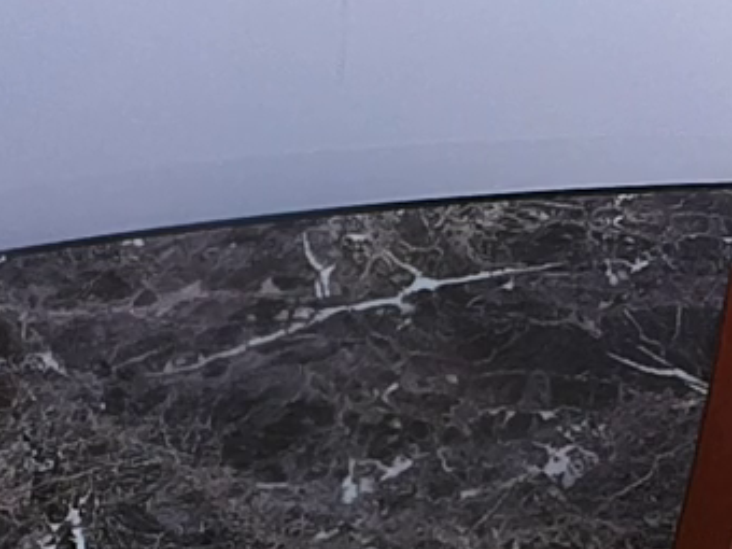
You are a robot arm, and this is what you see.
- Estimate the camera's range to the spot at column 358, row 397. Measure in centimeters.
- Somewhere near 43 cm.
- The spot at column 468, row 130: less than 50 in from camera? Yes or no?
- yes
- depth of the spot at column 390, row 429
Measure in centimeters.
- The depth is 41 cm.
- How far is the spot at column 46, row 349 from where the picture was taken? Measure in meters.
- Around 0.46 m.
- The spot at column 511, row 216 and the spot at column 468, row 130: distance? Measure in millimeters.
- It comes to 75 mm.
